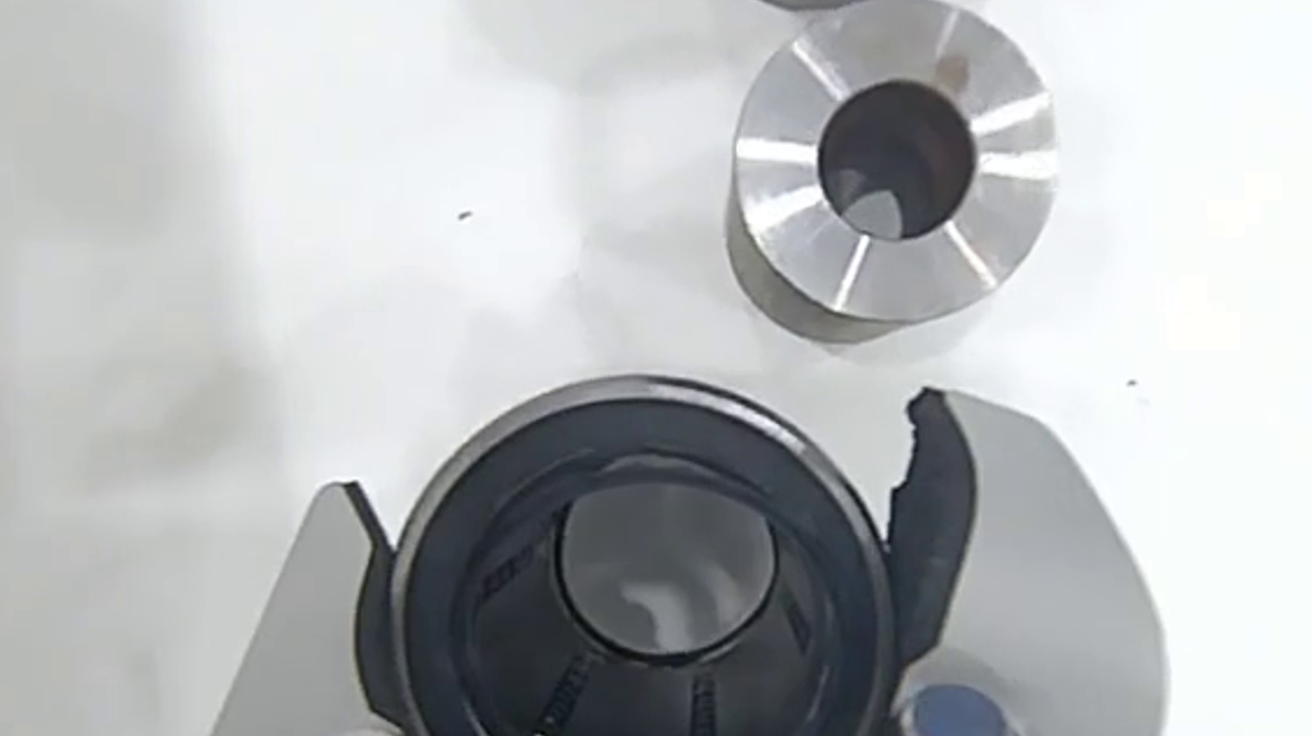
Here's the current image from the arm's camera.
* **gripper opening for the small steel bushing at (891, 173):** 1.5 inches.
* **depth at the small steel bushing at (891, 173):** 5.3 inches.
